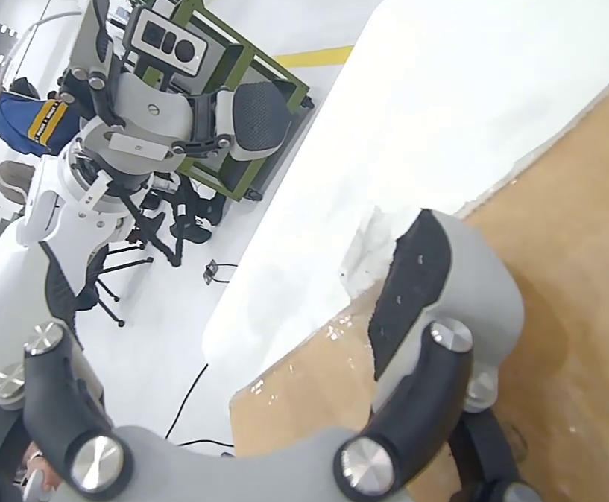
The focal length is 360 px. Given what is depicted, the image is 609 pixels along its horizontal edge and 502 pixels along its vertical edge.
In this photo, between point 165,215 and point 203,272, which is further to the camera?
point 165,215

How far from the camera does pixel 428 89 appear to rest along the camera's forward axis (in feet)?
1.241

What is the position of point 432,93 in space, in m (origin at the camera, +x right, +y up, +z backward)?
(0.131, 0.162, -0.373)

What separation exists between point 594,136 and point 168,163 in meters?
0.240

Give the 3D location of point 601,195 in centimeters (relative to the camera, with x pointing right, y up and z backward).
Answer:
(7.7, 1.4, -9.9)

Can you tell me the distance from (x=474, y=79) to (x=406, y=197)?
12.8 cm

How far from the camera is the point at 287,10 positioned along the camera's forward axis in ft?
8.071

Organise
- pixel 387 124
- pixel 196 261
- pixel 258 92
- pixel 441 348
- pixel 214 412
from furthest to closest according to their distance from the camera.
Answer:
pixel 196 261 > pixel 214 412 > pixel 387 124 > pixel 258 92 > pixel 441 348

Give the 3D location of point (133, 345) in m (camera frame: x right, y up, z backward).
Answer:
(-1.210, -0.677, -2.404)

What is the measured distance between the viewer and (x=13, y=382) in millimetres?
70

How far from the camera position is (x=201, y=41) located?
28.0 cm

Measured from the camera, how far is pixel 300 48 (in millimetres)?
2108

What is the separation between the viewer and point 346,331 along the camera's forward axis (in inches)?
5.92

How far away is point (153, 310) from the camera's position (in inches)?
92.28

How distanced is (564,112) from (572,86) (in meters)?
0.022

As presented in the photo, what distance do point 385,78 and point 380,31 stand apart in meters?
0.084

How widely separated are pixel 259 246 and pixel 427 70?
31.7 cm

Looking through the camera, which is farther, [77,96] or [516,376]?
[77,96]

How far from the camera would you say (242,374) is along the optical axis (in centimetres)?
47.4

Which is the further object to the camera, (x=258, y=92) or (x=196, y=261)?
(x=196, y=261)

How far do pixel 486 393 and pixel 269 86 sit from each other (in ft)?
0.764

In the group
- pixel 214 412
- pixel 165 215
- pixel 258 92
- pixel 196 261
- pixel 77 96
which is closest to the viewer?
pixel 77 96

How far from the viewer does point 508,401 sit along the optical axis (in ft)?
0.332
